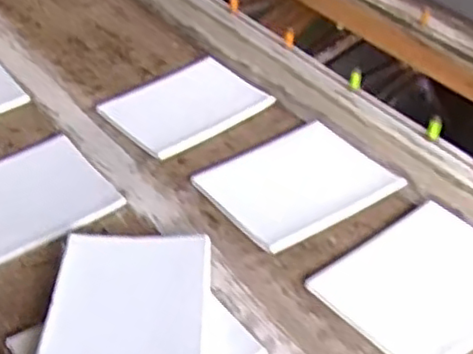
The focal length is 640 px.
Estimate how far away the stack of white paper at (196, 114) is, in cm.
122.7
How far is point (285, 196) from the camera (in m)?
1.06
